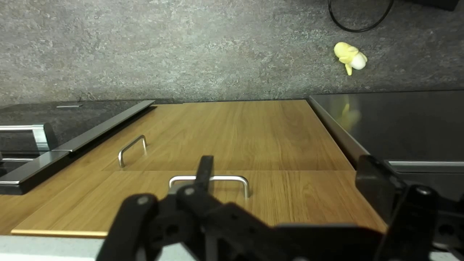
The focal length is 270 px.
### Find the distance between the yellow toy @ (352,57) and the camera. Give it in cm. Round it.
92

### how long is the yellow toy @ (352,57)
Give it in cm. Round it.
11

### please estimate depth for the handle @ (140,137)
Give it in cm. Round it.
56

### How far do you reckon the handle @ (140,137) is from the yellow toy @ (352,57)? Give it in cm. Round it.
75

